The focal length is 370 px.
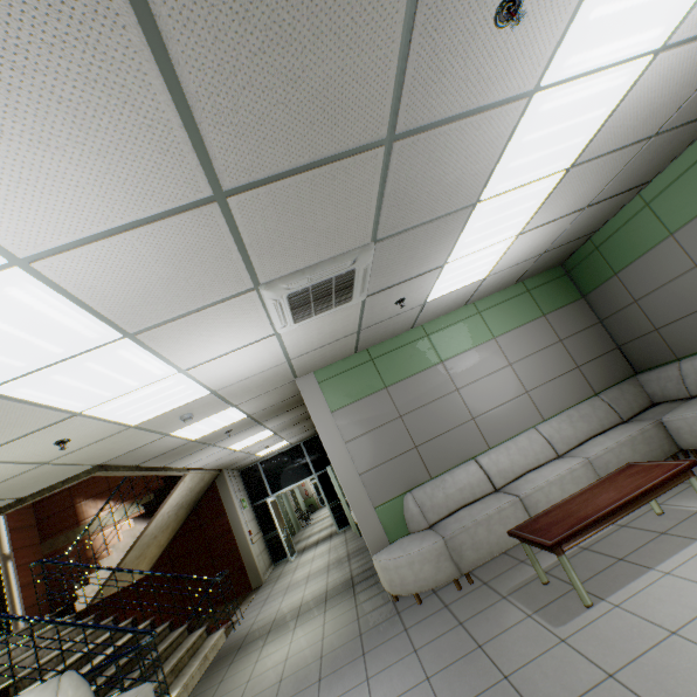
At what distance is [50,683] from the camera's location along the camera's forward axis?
4.22 metres

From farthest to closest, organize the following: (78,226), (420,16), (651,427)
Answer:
(651,427) → (78,226) → (420,16)

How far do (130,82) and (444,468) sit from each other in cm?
535

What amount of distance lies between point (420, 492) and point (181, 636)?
5139 mm

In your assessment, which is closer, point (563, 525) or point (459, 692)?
point (459, 692)

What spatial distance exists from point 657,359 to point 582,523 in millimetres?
3908

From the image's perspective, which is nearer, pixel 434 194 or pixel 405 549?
pixel 434 194

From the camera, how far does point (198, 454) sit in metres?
7.60

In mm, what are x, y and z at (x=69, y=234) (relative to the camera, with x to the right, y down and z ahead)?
(-1318, -537, 1812)

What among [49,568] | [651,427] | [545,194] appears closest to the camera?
[545,194]

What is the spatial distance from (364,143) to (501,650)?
12.4 ft

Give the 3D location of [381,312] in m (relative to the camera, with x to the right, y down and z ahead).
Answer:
(0.43, -0.44, 4.73)

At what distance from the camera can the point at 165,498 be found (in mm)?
8210

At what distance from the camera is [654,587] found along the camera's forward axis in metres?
2.74

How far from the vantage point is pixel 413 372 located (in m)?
5.88

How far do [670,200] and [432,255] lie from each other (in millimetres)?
3345

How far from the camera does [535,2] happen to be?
1.77 meters

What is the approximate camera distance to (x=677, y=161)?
14.4 feet

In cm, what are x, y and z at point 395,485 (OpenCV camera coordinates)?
(69, 198, 533)

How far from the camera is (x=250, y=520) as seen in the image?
38.2 feet

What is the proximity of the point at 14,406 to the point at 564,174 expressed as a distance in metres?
5.12

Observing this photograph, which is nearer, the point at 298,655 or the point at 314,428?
the point at 298,655

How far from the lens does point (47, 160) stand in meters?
1.48
